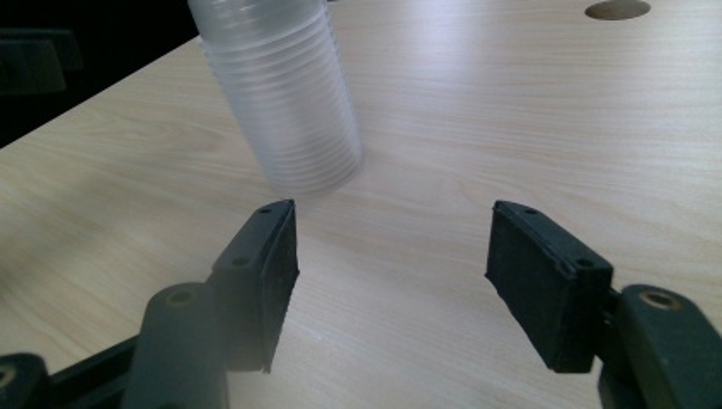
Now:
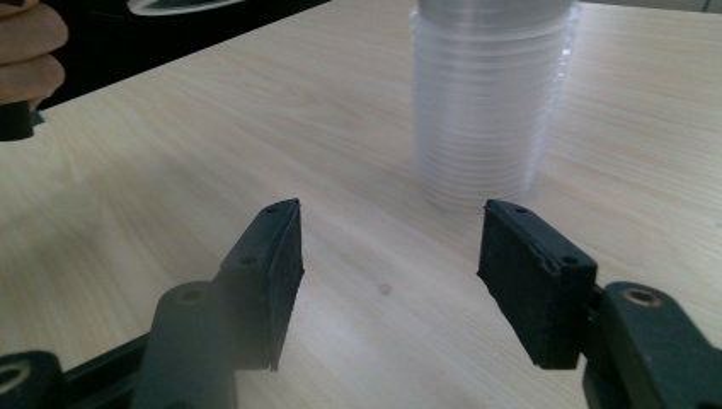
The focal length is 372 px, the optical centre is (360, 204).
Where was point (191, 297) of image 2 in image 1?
on the gripper
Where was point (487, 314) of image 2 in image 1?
[320, 275]
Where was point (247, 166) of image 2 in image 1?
[120, 207]
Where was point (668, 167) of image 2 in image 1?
[465, 121]
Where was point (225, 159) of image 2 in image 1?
[99, 206]
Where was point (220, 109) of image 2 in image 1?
[93, 161]
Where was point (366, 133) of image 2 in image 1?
[228, 151]
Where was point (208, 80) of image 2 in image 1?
[81, 136]
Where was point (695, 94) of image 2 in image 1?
[490, 57]
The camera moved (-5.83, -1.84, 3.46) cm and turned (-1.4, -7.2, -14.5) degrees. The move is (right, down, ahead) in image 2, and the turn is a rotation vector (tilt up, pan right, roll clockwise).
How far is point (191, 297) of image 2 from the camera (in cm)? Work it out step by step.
Same point in image 1: it moves with the camera, so can't triangulate
Depth: about 6.6 cm
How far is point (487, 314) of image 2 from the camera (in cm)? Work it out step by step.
Same point in image 1: (320, 275)
Lens distortion: small
Without the rotation = (320, 275) rotated by (1.4, 7.2, 14.5) degrees = (351, 259)
Shift in x = 351 - 487 = -136 px
Pixels from centre = 351 - 360 = -9 px
Depth = (focal length * move right - pixels from centre * move ahead) / shift = (372 * (-5.83) - (-9) * 3.46) / (-136) = (-2168.76 - (-31.14)) / (-136) = -2137.62 / (-136) = 15.7 cm
